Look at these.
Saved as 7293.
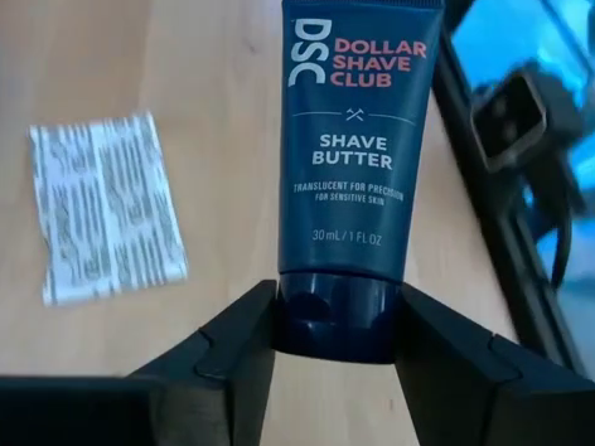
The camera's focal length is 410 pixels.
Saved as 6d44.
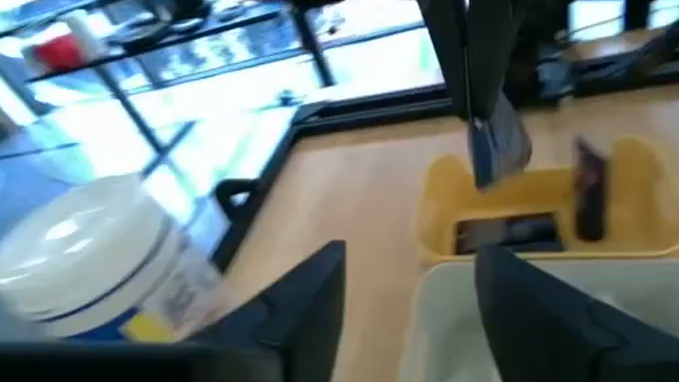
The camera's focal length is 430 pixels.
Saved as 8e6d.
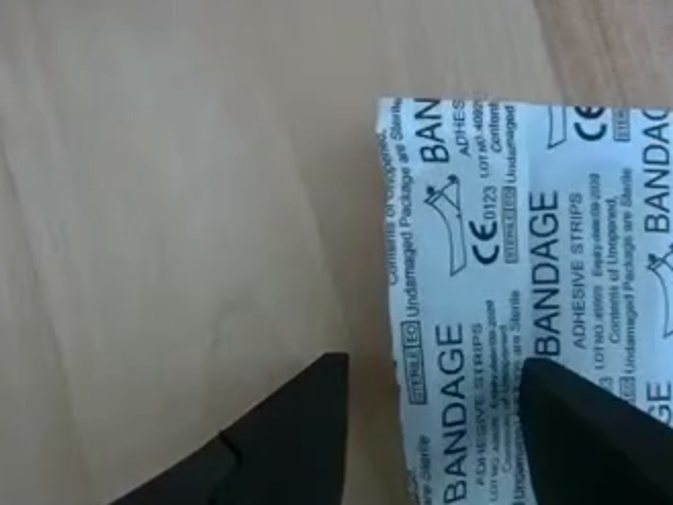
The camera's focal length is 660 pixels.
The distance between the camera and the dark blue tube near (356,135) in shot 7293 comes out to 3.8 inches.
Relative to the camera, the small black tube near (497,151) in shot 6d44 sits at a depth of 5.8 inches.
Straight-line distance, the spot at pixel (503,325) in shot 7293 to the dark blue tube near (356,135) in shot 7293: 6.1 inches.
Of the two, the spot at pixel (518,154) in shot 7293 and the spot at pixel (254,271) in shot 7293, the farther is the spot at pixel (518,154) in shot 7293.
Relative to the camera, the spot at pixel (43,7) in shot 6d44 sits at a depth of 150.2 inches.
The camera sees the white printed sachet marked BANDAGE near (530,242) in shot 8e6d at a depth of 4.1 inches.
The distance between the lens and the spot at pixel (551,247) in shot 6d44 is 14.6 inches.
